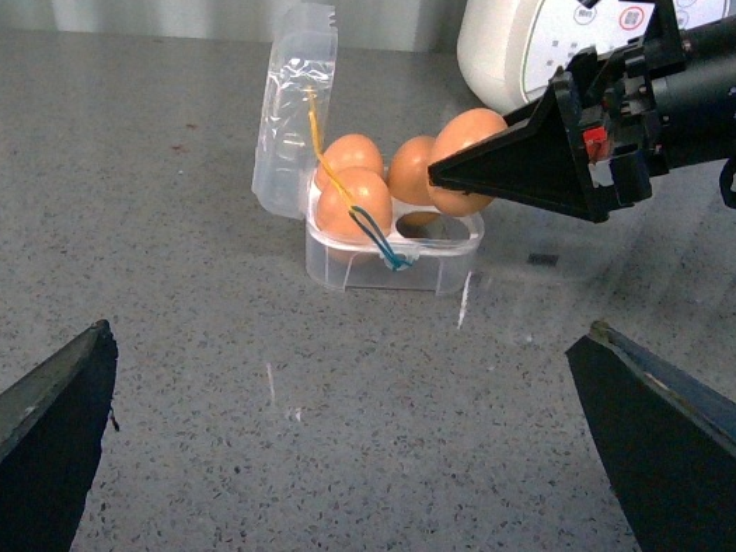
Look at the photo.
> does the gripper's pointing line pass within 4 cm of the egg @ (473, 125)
No
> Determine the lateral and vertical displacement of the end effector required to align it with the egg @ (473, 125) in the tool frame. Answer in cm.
Right: 8.3 cm; down: 3.0 cm
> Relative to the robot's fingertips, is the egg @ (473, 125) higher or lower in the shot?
Higher
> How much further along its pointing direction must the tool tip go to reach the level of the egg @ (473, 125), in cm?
19.5 cm
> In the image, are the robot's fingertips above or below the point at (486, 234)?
Below
